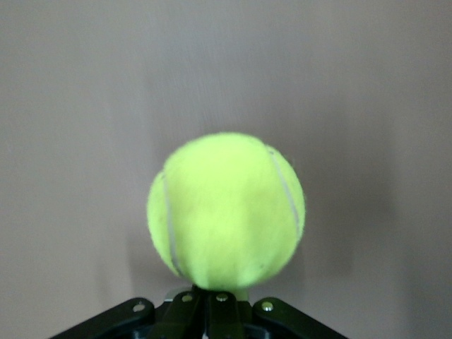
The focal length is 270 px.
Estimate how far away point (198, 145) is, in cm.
14.0
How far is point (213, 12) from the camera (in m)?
0.137
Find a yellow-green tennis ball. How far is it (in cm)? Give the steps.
Position in the image: (227, 200)
Opposite edges: (152, 236), (301, 186)
Apparent size = sqrt((301 - 152)^2 + (236 - 186)^2) = 157 px
True size ≈ 8.0 cm
Depth = focal length * true size / apparent size = 270 * 8.0 / 157 = 13.8 cm
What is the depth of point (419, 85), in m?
0.134
